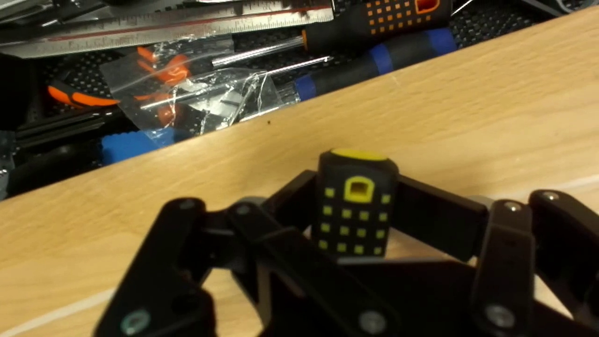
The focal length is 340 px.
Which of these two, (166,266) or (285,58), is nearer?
(166,266)

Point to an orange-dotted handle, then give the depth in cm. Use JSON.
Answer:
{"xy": [398, 21], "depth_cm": 27.6}

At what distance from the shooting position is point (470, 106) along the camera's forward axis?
0.537ft

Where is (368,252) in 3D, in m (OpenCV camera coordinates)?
(0.027, 0.033, 0.135)

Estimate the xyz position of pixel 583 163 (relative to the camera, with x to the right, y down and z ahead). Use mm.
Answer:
(129, -3, 157)

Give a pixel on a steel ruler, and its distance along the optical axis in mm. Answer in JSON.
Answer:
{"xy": [186, 29], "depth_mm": 294}

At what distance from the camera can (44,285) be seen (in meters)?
0.189

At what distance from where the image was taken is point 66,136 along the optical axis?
290mm

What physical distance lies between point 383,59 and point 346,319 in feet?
0.771

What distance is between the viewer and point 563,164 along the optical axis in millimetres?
158

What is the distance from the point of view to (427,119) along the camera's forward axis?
166 millimetres

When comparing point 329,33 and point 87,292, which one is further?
point 329,33

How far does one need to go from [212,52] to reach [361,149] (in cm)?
19.1

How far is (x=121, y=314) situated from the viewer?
0.238 ft

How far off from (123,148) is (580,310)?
1.018 feet

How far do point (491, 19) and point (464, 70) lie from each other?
179 mm

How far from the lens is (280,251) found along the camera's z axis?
0.300 feet

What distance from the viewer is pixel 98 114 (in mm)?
290

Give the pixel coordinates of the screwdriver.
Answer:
[354,220]

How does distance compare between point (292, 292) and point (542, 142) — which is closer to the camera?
point (292, 292)

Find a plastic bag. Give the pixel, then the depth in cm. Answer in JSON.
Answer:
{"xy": [206, 100], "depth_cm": 29.5}
